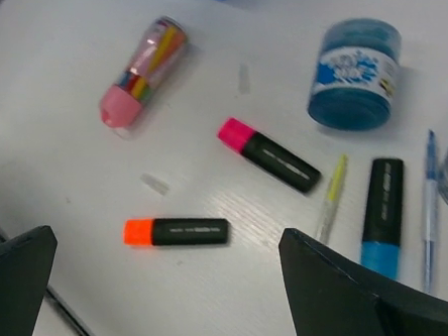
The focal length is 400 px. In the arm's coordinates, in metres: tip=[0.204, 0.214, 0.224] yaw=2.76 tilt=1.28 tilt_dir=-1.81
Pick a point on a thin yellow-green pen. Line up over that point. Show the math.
Thin yellow-green pen: at (327, 216)
Going straight down, the gripper lands at: (282, 294)
Offset right in the picture ≈ 0.043 m
Offset up in the picture ≈ 0.062 m
Picture right, in the arm's axes = (cos(yaw), sin(yaw)) = (cos(2.76), sin(2.76)) = (-0.928, 0.372)
Picture up, in the arm's axes = (-sin(yaw), cos(yaw)) = (-0.372, -0.928)
Move = offset right · picture right + offset up · picture up = 0.043 · (-0.928, 0.372) + 0.062 · (-0.372, -0.928) = (-0.063, -0.042) m
Target = tip + move = (0.204, 0.214) + (-0.063, -0.042) = (0.141, 0.172) m
Distance to move = √((-0.063)² + (-0.042)²) = 0.076 m
Already lined up (within 0.02 m)? 0.076 ≥ 0.02, so no
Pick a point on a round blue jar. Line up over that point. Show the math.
Round blue jar: at (354, 85)
Going straight down, the gripper lands at: (282, 294)
Offset right in the picture ≈ 0.080 m
Offset up in the picture ≈ 0.143 m
Picture right, in the arm's axes = (cos(yaw), sin(yaw)) = (cos(2.76), sin(2.76)) = (-0.928, 0.372)
Picture up, in the arm's axes = (-sin(yaw), cos(yaw)) = (-0.372, -0.928)
Move = offset right · picture right + offset up · picture up = 0.080 · (-0.928, 0.372) + 0.143 · (-0.372, -0.928) = (-0.127, -0.103) m
Target = tip + move = (0.204, 0.214) + (-0.127, -0.103) = (0.077, 0.111) m
Distance to move = √((-0.127)² + (-0.103)²) = 0.164 m
Already lined up (within 0.02 m)? 0.164 ≥ 0.02, so no
